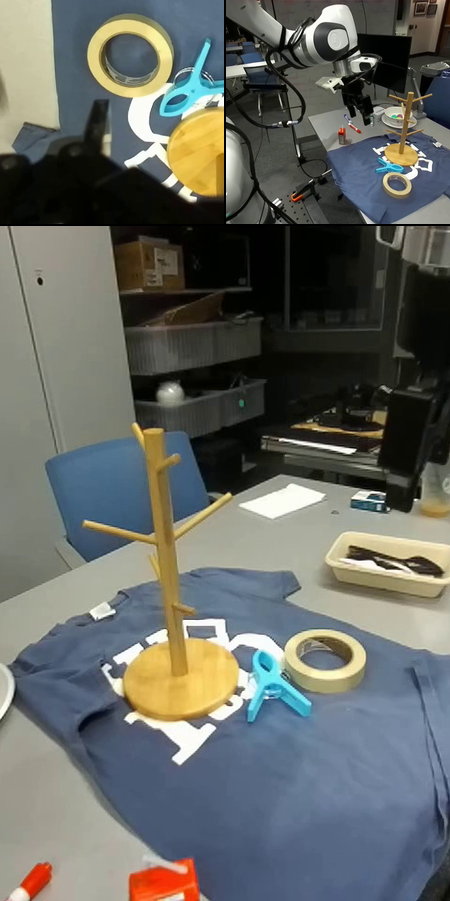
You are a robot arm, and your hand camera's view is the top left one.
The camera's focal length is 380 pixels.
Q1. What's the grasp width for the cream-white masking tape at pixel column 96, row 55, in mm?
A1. It's about 115 millimeters across.

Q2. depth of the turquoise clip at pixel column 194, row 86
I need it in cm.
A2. That's 49.3 centimeters.

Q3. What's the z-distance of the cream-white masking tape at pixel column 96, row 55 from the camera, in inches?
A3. Roughly 19.9 inches from the viewpoint.

